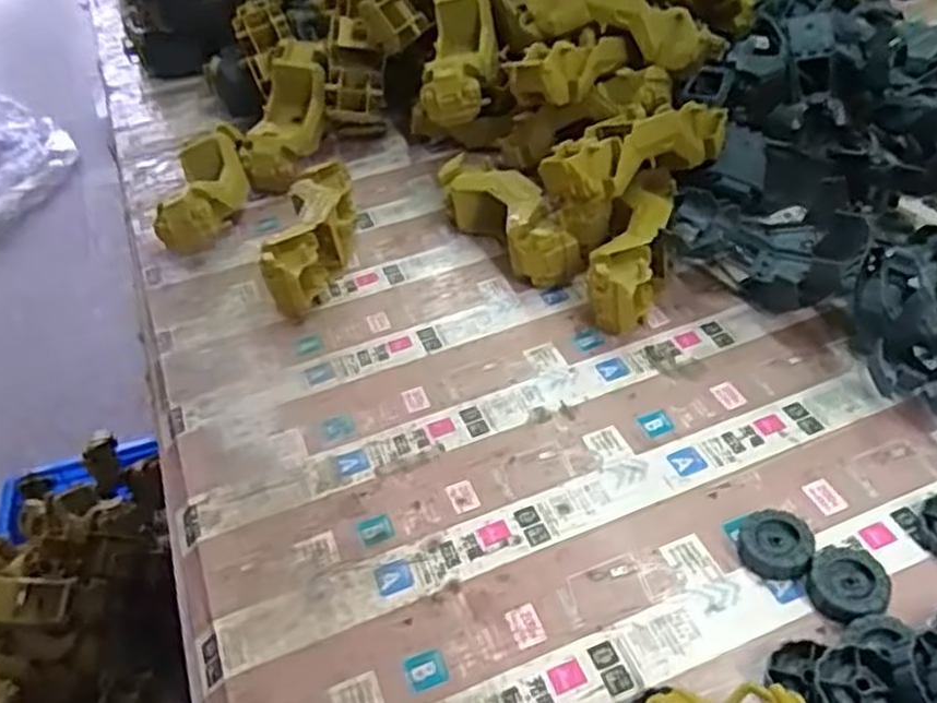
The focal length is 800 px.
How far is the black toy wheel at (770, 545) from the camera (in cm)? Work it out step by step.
Edges: (735, 545), (815, 545)
Actual span: about 4.3 cm
Span in pixels = 815 - 735 = 80 px
Distance = focal length * actual span / span in pixels = 800 * 4.3 / 80 = 43.0 cm
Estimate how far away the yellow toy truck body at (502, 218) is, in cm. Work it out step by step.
Edges: (442, 166), (578, 273)
Actual span: about 14.3 cm
Span in pixels = sqrt((578 - 442)^2 + (273 - 166)^2) = 173 px
Distance = focal length * actual span / span in pixels = 800 * 14.3 / 173 = 66.1 cm
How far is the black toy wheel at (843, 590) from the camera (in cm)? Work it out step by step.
Edges: (805, 585), (892, 585)
Actual span: about 4.4 cm
Span in pixels = 892 - 805 = 87 px
Distance = focal length * actual span / span in pixels = 800 * 4.4 / 87 = 40.5 cm
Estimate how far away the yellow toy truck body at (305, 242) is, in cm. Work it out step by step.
Edges: (347, 170), (278, 311)
Actual span: about 13.2 cm
Span in pixels = sqrt((347 - 278)^2 + (311 - 170)^2) = 157 px
Distance = focal length * actual span / span in pixels = 800 * 13.2 / 157 = 67.3 cm
